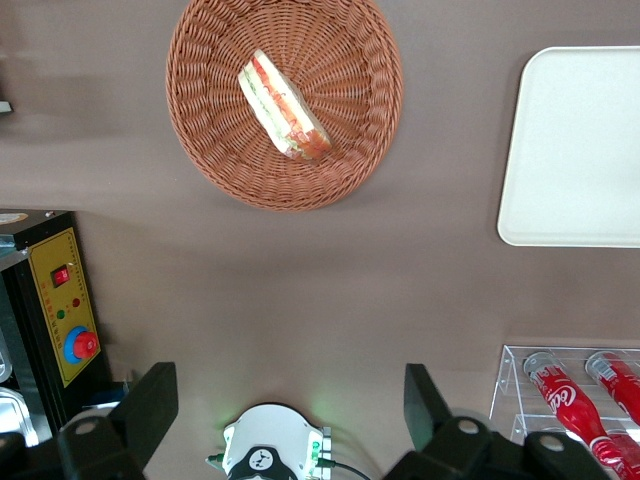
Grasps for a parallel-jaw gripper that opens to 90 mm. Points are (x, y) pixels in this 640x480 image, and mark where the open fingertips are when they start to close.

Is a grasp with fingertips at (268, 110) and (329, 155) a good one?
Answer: No

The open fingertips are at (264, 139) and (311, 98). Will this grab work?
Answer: Yes

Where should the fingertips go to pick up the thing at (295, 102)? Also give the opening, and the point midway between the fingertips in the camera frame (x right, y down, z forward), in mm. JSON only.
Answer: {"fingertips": [[264, 141], [310, 95]], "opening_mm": 75, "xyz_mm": [-41, -146, 447]}

